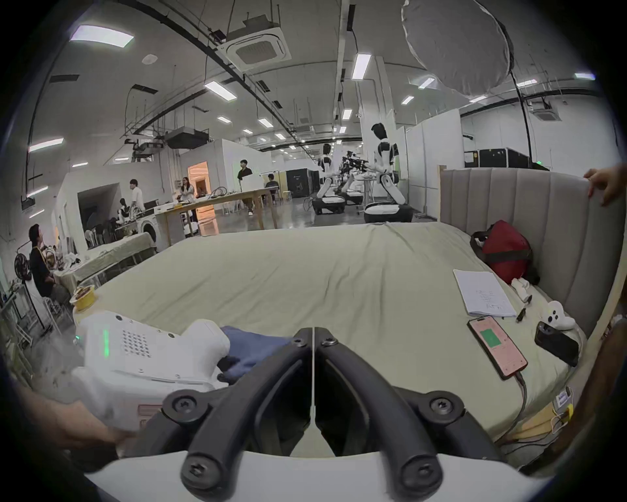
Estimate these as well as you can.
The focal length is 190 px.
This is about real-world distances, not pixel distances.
- straight-line distance point <232, 155> to point <420, 137>: 6.96 meters
- line length point <414, 131> to point <178, 321>: 4.24 meters
- point <233, 188> or point <416, 157> farther away: point <233, 188>
- sensor-to-point <178, 321> distance: 0.39 meters
